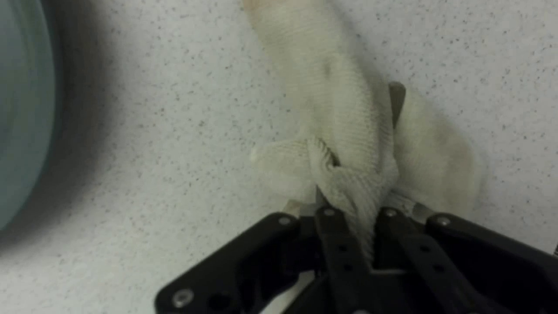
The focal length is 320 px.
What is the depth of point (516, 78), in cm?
19.2
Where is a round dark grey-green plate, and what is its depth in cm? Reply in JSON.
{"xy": [29, 71], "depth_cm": 17.5}
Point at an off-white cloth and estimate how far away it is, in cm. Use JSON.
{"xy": [340, 156], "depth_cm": 15.5}
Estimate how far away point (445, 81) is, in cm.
19.1
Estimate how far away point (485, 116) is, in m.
0.20
